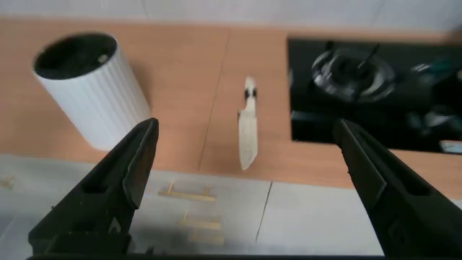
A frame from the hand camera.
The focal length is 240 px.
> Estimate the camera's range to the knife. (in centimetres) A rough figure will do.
About 51 centimetres
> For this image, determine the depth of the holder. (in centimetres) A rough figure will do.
About 38 centimetres
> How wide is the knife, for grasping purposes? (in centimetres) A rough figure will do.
About 4 centimetres
